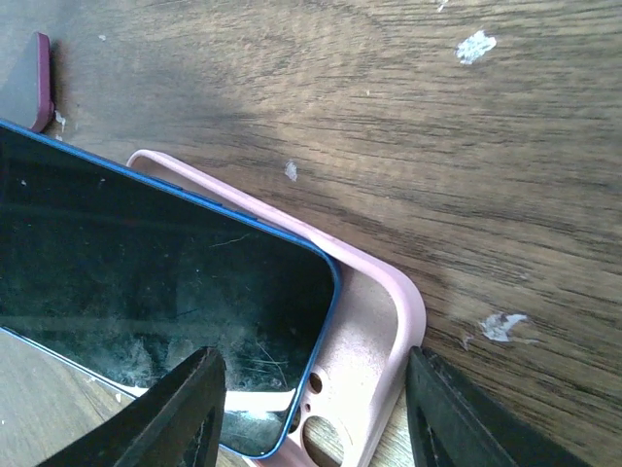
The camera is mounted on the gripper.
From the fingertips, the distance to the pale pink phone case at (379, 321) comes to 2.2 cm.
